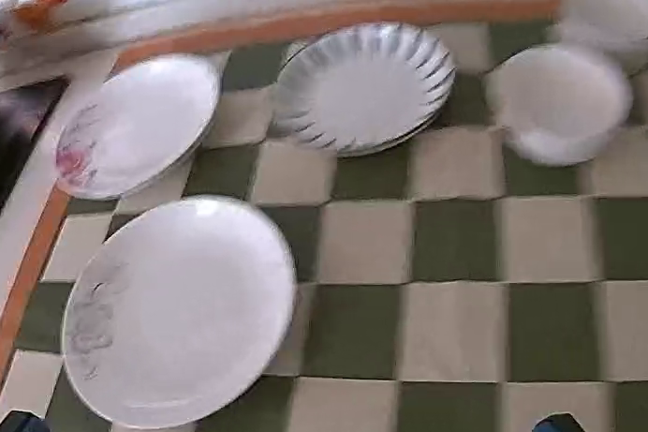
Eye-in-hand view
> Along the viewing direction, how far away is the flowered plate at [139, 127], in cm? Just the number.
67.1
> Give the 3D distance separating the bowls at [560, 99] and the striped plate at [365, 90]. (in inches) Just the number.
8.0
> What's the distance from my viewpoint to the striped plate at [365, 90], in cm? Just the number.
58.4
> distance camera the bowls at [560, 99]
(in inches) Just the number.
18.5
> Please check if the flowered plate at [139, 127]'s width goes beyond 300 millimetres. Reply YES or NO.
NO
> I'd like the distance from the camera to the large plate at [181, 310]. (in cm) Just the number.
50.2
